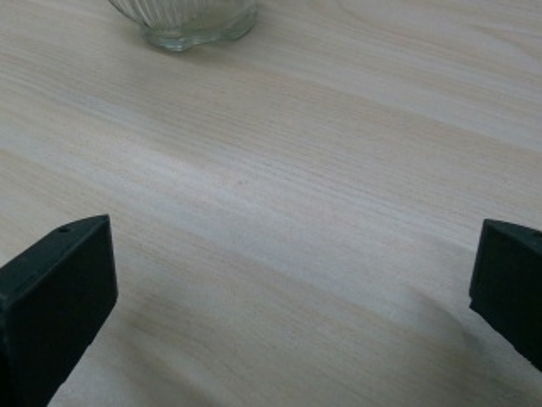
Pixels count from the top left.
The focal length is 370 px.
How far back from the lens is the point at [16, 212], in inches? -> It's roughly 4.6 inches from the lens.
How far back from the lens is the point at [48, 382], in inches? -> It's roughly 2.4 inches from the lens.
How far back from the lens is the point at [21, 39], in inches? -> It's roughly 6.5 inches from the lens.
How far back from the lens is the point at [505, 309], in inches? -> It's roughly 3.1 inches from the lens.
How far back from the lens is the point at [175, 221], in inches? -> It's roughly 4.6 inches from the lens.
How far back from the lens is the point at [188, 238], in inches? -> It's roughly 4.5 inches from the lens.
